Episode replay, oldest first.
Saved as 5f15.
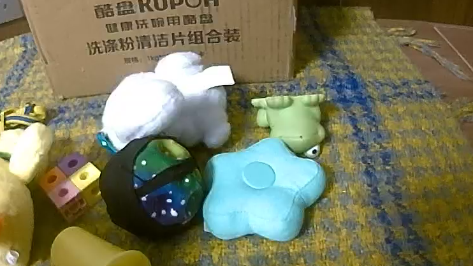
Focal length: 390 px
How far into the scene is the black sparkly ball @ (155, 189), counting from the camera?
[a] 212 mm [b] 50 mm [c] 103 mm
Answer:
a
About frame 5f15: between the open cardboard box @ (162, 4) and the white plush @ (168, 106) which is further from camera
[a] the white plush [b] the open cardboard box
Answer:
b
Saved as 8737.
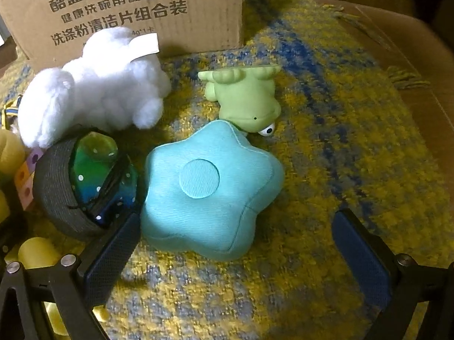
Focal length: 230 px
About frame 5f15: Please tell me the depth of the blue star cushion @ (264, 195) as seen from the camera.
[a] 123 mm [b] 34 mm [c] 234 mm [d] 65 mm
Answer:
c
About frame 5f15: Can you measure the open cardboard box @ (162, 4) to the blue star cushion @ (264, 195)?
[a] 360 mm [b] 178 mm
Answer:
b
